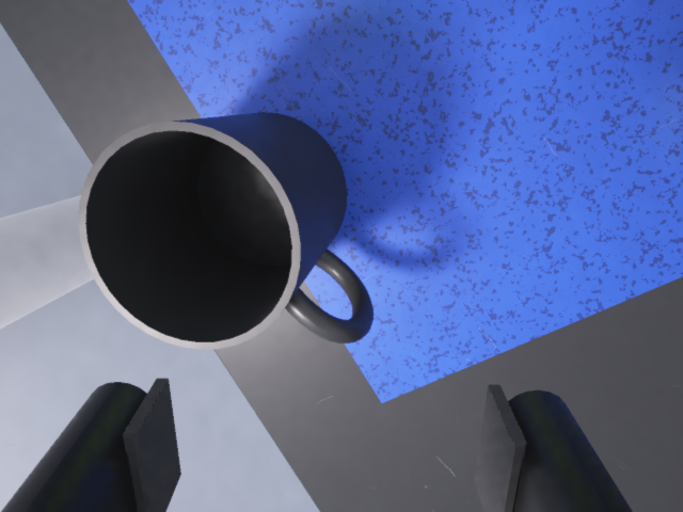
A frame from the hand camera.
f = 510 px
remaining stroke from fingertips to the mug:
19 cm
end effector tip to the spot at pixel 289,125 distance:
17 cm
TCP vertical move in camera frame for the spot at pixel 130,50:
up
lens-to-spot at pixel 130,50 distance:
26 cm
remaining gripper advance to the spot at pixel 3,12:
22 cm
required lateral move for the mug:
left
